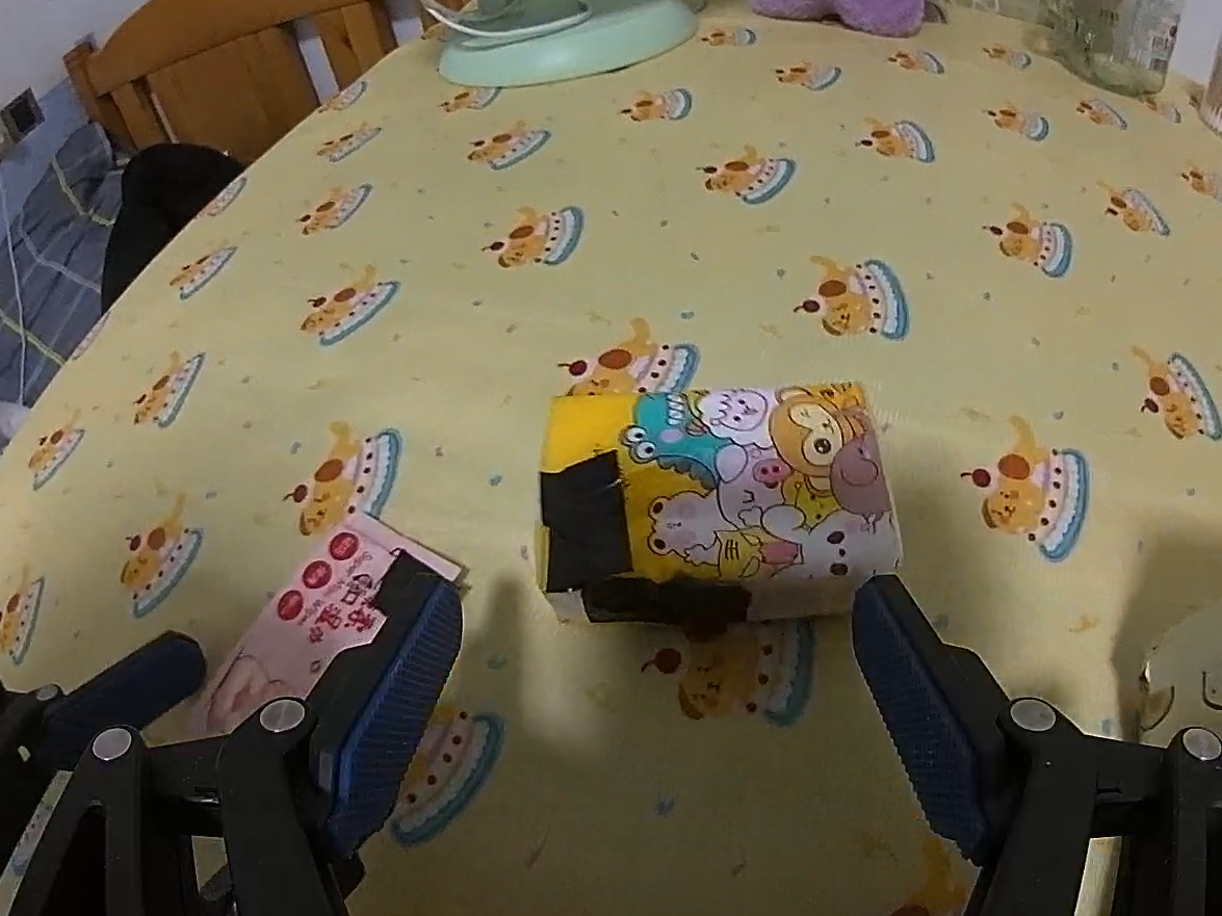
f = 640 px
the cartoon tissue pack at pixel (680, 505) maximum length (meters)	0.072
the cartoon tissue pack at pixel (680, 505) width (real) (meters)	0.050
the yellow cloth at pixel (1027, 257) camera depth (meters)	0.202
